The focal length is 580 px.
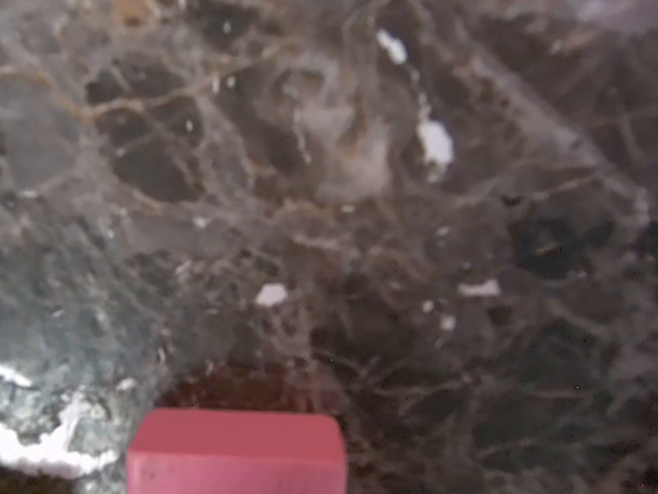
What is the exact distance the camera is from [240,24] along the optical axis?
0.256 feet

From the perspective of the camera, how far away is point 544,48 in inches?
3.24

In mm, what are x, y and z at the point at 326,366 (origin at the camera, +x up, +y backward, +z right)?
(-17, -85, -1)

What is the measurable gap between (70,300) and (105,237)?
1.0cm

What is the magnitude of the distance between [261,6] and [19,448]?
7.0cm

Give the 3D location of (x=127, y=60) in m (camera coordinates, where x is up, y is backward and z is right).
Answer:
(0.023, -0.077, -0.027)

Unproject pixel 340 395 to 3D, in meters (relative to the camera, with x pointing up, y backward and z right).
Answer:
(-0.021, -0.086, 0.001)

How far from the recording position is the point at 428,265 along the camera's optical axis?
0.277 ft

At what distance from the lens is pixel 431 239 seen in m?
0.08

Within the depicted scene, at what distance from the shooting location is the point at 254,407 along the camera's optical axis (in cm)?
8.5

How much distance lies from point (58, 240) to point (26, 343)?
0.02 metres

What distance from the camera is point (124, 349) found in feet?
0.27

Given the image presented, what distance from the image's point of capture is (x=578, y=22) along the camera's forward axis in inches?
3.24

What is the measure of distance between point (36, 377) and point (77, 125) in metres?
0.04

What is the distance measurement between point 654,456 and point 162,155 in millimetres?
81

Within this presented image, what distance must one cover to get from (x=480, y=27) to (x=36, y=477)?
3.43 inches

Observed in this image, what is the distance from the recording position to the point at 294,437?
7.6 centimetres

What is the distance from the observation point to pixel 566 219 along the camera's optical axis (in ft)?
0.28
